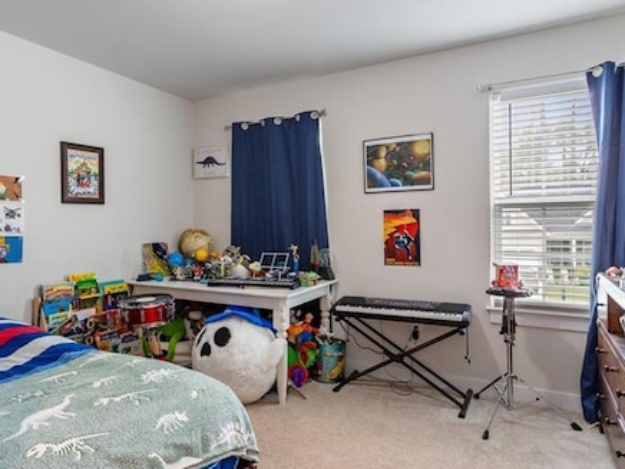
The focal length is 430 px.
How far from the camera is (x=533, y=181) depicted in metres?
2.99

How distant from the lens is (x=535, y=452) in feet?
7.73

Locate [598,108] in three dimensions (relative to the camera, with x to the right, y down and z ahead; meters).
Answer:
(1.63, -0.74, 2.70)

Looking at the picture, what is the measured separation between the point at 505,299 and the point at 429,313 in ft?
1.44

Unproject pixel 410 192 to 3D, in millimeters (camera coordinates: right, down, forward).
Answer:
(699, -308, 3254)

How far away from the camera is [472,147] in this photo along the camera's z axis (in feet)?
10.1

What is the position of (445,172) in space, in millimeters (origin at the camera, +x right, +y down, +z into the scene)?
(911, -438, 3152)

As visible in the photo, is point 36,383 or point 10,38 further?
point 10,38

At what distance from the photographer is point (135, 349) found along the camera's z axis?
3203mm

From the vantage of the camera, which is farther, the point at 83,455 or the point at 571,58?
the point at 571,58

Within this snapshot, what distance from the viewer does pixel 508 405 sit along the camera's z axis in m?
2.88

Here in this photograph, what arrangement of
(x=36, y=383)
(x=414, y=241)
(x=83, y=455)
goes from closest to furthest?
(x=83, y=455)
(x=36, y=383)
(x=414, y=241)

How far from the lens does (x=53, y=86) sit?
2707 millimetres

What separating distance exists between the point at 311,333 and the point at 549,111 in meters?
2.17

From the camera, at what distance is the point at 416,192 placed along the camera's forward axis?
324 centimetres

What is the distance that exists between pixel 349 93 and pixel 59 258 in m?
2.47

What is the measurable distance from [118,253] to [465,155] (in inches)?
105

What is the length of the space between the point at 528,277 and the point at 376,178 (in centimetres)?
121

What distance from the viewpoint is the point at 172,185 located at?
3767mm

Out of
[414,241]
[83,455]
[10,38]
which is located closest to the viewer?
[83,455]

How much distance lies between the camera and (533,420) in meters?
2.72

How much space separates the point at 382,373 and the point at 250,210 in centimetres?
168

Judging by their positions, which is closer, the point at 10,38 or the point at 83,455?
the point at 83,455
